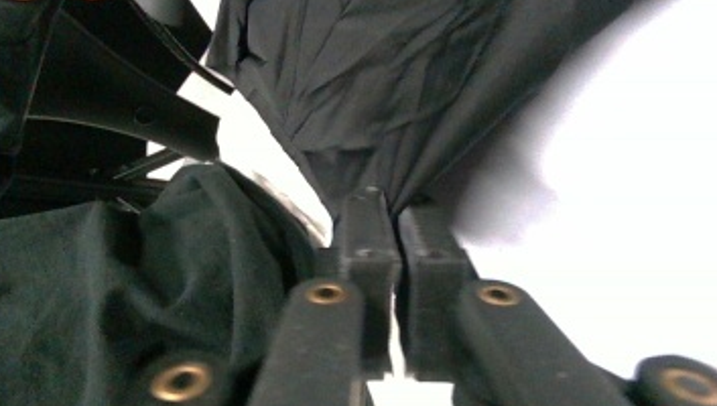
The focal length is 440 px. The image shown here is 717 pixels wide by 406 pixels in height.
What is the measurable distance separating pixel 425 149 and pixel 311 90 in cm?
6.0

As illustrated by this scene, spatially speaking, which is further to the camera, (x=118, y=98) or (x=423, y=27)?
(x=118, y=98)

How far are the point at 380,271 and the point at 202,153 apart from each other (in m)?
0.533

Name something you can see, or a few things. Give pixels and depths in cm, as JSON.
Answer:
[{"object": "black cloth", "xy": [399, 57], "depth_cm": 12.8}]

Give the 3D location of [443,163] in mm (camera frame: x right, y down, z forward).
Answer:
(23, -11, 120)

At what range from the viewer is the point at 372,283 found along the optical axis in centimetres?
8.2

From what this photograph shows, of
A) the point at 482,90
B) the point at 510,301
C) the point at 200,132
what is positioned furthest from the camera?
the point at 200,132

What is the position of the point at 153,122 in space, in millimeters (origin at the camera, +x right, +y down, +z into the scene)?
(-241, -94, 506)

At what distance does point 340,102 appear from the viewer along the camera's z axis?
148 millimetres

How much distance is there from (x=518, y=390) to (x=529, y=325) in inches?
0.53

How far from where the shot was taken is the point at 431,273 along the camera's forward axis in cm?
8.3

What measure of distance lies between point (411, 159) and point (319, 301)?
62mm

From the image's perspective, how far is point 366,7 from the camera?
0.147 meters

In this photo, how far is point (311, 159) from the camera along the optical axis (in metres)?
0.160

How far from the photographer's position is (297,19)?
17.4 cm

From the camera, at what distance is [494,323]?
67mm

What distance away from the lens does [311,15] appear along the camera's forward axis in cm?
16.9

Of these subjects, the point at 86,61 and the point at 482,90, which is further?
the point at 86,61
